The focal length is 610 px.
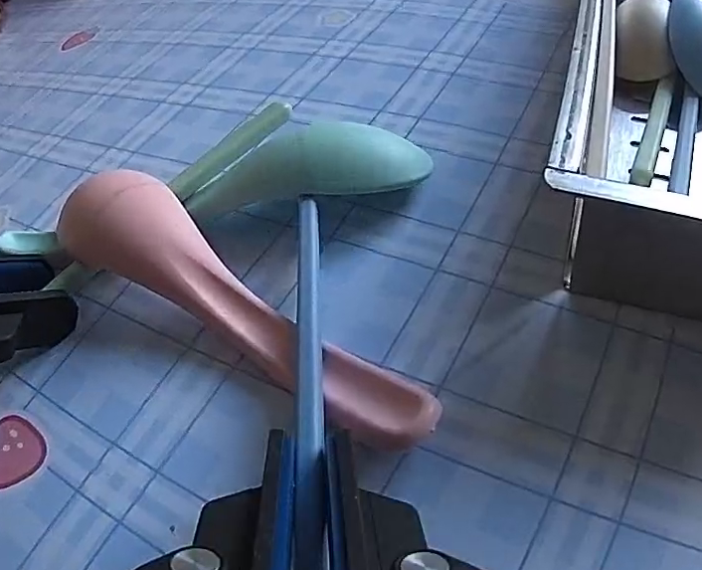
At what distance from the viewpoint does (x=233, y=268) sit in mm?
183

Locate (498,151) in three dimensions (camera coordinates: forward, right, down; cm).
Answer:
(20.0, 5.0, -4.5)

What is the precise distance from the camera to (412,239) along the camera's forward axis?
0.589ft

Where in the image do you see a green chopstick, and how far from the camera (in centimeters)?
[230,150], 18.6 centimeters

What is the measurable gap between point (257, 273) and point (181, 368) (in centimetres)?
3.7

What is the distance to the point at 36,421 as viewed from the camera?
0.508 feet

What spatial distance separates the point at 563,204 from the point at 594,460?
8.3 cm

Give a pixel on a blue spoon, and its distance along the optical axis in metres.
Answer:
[701, 35], 0.197 metres

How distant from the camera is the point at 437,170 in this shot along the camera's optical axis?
198 millimetres

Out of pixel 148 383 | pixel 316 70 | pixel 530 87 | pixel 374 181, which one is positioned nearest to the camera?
pixel 148 383

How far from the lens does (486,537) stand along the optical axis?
0.391ft

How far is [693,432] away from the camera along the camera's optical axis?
0.411 feet

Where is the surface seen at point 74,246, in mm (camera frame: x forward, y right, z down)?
(176, -85, -12)

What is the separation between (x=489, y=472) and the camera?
5.09 inches

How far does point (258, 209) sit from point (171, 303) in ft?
0.142

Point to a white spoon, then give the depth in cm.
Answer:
(641, 35), 20.9 cm

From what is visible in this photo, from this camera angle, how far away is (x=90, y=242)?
171 millimetres

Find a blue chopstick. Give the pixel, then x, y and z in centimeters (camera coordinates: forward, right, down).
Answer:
[309,305], at (15.1, -1.0, 0.5)

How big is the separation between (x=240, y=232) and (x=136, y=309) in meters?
0.041

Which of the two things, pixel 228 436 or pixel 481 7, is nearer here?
pixel 228 436

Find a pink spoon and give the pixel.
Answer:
(150, 237)

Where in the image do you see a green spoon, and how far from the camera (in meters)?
(348, 164), 0.181 meters

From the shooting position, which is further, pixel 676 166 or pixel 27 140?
pixel 27 140
